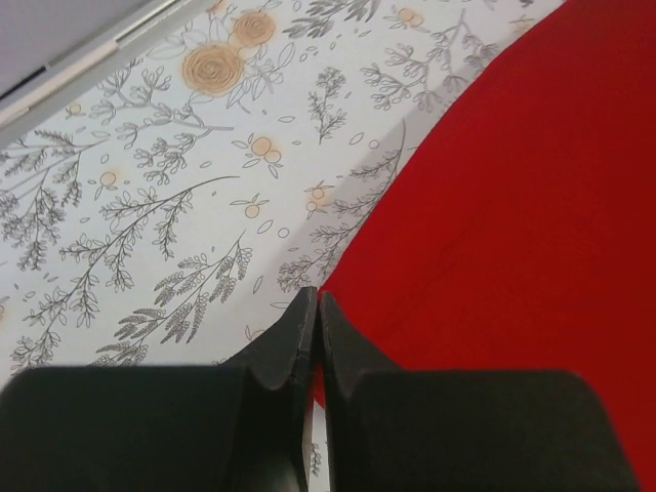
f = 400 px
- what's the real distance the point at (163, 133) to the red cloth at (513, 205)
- 21.2 centimetres.
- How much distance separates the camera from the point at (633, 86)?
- 24.0 centimetres.
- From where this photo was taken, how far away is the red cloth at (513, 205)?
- 22.6 centimetres.
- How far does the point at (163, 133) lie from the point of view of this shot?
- 24.7 centimetres.
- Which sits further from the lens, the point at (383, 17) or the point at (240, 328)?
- The point at (383, 17).
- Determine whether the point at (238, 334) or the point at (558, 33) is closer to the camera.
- The point at (238, 334).
